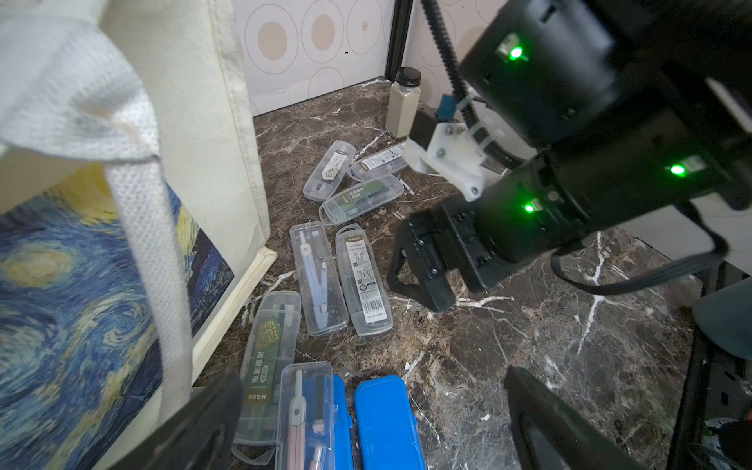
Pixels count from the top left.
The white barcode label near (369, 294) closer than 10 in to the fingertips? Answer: yes
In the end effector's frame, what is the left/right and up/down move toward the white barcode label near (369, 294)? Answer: 0.2 in to the left; 4.1 in down
